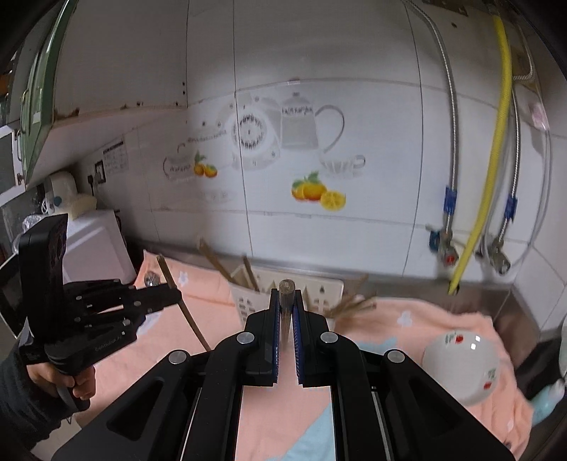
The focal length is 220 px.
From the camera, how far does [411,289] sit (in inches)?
14.62

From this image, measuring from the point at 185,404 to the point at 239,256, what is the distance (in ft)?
1.508

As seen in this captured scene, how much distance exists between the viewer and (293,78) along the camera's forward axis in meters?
0.295

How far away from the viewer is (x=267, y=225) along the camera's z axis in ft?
1.459

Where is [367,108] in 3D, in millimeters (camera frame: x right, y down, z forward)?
(135, -212, 283)

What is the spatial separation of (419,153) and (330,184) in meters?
0.168

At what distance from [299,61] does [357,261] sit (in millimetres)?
388

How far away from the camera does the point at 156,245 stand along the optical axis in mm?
585

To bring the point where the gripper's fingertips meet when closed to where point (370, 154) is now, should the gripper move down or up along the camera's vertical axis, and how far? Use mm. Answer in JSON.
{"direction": "up", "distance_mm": 178}

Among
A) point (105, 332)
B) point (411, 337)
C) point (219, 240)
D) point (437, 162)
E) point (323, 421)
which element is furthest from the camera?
point (219, 240)

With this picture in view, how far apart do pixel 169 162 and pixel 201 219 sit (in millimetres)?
164

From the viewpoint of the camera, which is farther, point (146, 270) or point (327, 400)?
point (146, 270)

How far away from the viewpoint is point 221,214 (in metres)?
0.470

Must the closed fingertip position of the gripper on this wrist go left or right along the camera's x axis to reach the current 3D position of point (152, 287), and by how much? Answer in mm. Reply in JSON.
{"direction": "left", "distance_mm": 131}

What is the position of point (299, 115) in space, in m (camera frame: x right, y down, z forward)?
(0.029, -0.212, 0.324)

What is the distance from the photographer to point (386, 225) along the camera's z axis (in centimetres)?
36.0

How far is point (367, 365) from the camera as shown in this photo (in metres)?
0.066

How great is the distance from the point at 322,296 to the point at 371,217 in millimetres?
166

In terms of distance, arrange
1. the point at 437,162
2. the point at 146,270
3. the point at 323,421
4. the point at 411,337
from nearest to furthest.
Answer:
the point at 323,421, the point at 437,162, the point at 411,337, the point at 146,270

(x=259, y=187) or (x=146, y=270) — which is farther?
(x=146, y=270)

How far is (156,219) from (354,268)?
21.48 inches

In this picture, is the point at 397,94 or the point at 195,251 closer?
the point at 397,94

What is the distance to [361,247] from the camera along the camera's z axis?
1.301 feet

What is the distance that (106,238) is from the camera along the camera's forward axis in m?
0.485

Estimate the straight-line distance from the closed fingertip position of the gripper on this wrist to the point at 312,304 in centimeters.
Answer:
27.8

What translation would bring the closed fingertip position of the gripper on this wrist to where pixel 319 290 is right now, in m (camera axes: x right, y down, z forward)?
(0.063, 0.049, 0.243)

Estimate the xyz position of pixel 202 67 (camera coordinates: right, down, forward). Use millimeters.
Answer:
(-166, -358, 322)
